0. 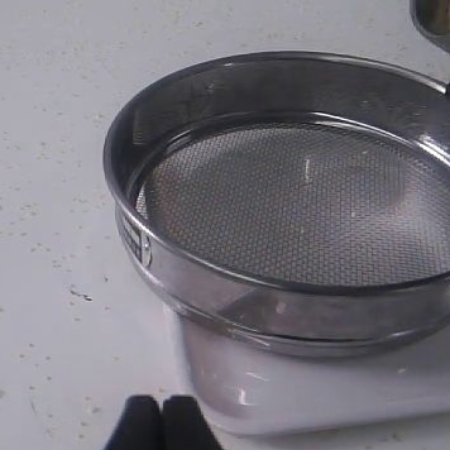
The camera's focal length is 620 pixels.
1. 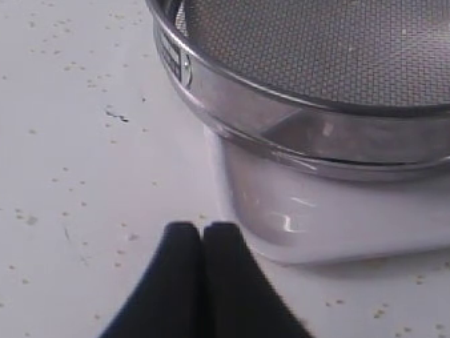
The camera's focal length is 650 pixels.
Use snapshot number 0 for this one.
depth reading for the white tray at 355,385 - 28 centimetres
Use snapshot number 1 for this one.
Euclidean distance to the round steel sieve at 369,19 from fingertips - 26 centimetres
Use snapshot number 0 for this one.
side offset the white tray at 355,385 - 9 centimetres right
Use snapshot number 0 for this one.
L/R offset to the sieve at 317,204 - 9 centimetres right
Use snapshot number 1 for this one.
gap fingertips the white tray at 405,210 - 18 centimetres
